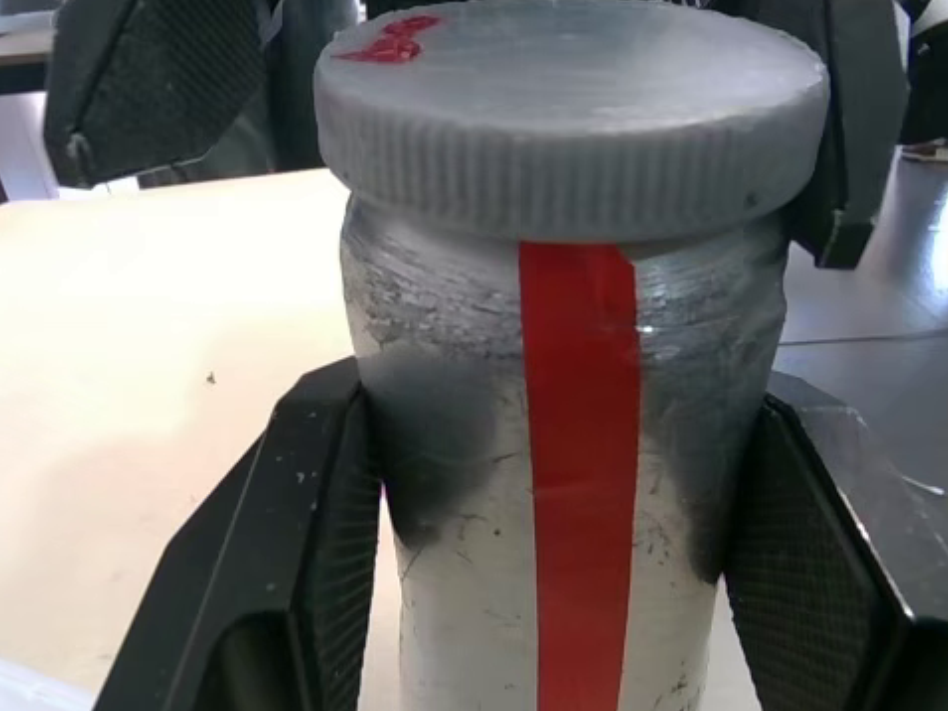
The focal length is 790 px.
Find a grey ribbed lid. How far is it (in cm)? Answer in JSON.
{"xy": [531, 118], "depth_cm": 5.8}
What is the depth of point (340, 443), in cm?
7.3
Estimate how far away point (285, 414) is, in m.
0.08
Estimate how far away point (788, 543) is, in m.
0.07
